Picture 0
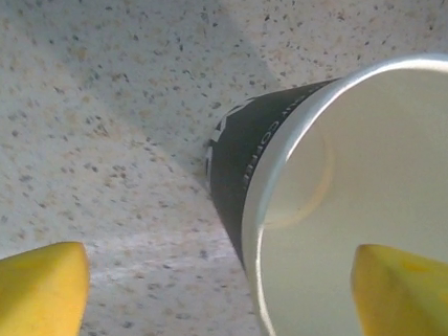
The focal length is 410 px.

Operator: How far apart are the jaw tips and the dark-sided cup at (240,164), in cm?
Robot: From the end effector fingertips to the dark-sided cup at (240,164) it is 3.0 cm.
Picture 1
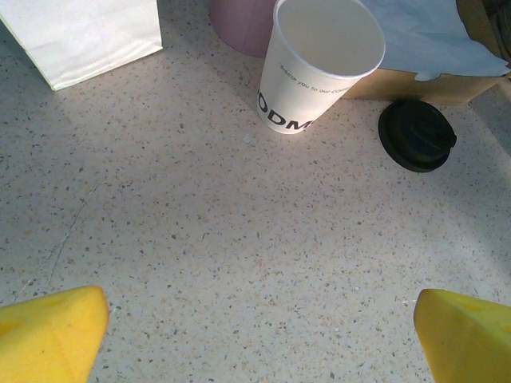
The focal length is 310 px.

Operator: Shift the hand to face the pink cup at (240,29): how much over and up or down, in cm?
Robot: Centering the claw on the pink cup at (240,29) means moving it 2.2 cm left and 7.7 cm up.
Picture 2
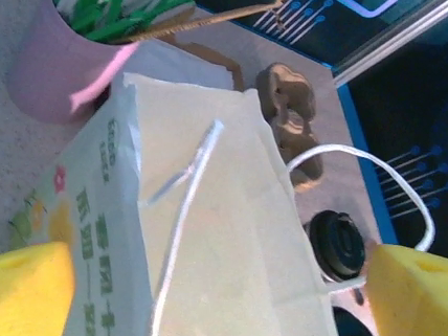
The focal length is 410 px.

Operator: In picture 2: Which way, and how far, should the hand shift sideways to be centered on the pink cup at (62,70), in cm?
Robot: Measured sideways from the fingers, the position of the pink cup at (62,70) is 15.5 cm left.
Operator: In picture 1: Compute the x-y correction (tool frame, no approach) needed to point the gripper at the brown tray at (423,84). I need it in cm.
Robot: For a straight-on approach to the brown tray at (423,84), shift the end effector 17.5 cm right and 2.4 cm up.
